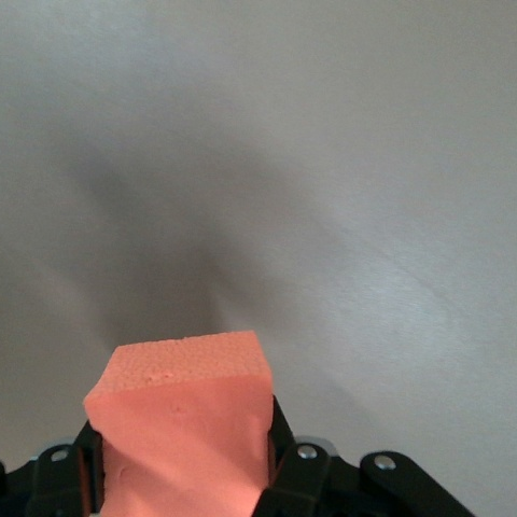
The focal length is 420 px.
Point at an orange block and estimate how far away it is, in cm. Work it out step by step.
Location: (180, 409)
Opposite edges: (92, 424), (270, 424)
Span in the image = 270 - 92 = 178 px
Physical span ≈ 5.6 cm
Depth = focal length × physical span / span in the image = 420 × 5.6 / 178 = 13.2 cm
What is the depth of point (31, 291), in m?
0.263
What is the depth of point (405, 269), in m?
0.231
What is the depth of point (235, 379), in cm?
12.4
